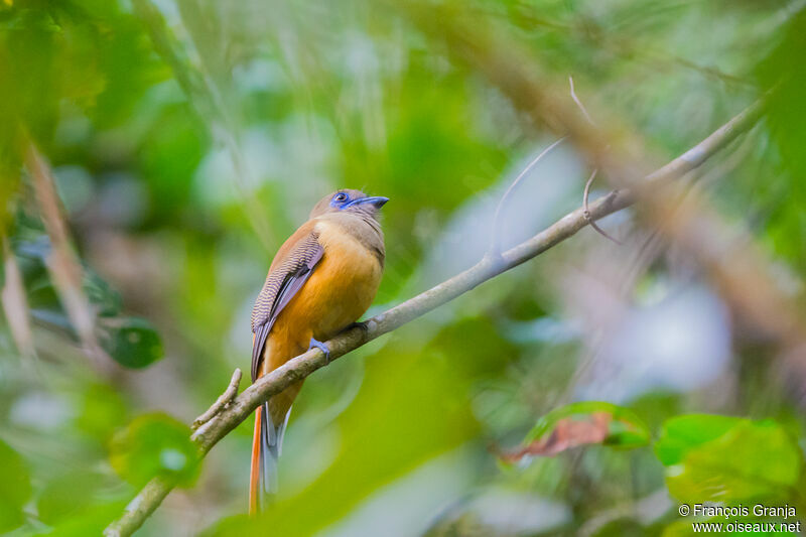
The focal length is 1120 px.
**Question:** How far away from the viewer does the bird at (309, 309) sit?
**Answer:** 89.3 centimetres.

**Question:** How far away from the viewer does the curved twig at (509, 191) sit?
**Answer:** 72.6 centimetres.

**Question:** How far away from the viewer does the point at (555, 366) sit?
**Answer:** 89.2 centimetres.

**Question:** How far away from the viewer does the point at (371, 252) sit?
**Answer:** 89.1 centimetres.

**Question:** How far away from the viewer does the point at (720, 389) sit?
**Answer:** 87.2 centimetres.

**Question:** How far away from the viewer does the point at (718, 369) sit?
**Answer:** 87.1 centimetres.

